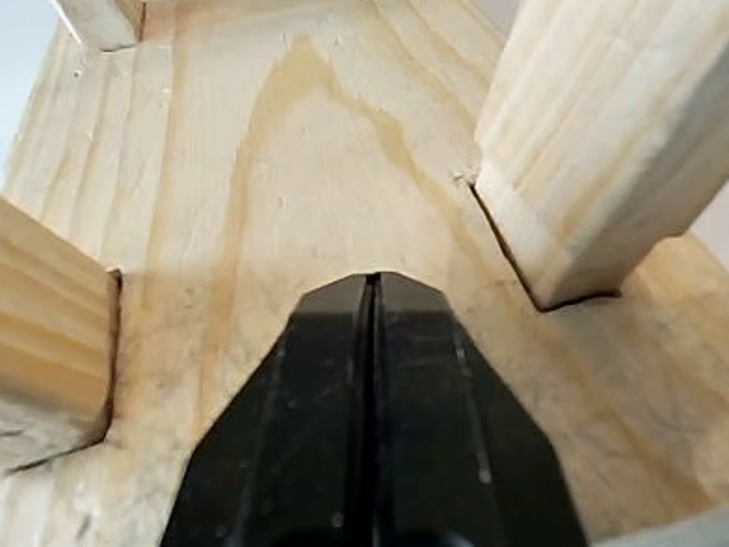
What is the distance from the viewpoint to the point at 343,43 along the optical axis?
0.593 ft

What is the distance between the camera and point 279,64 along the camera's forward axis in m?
0.176

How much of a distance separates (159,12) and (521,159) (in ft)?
0.572

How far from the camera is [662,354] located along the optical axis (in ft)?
0.307

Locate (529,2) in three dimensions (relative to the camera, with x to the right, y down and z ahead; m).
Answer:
(0.028, -0.045, 0.093)

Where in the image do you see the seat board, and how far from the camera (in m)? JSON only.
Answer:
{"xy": [300, 103], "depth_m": 0.160}

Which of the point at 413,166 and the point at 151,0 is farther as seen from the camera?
the point at 151,0

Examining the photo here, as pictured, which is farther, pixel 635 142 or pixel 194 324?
pixel 194 324

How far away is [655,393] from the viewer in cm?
9.0

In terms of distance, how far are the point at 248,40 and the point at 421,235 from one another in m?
0.113

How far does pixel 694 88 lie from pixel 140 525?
0.323 ft

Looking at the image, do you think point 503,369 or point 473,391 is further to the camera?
point 503,369

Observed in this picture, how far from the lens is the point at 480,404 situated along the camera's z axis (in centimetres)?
6.6

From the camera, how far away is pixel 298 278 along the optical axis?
11.6 cm

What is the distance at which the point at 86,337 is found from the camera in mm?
102

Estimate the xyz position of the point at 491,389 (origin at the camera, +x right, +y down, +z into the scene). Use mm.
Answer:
(15, 14, 69)

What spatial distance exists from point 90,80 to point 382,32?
0.097 m

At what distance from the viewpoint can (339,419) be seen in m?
0.063
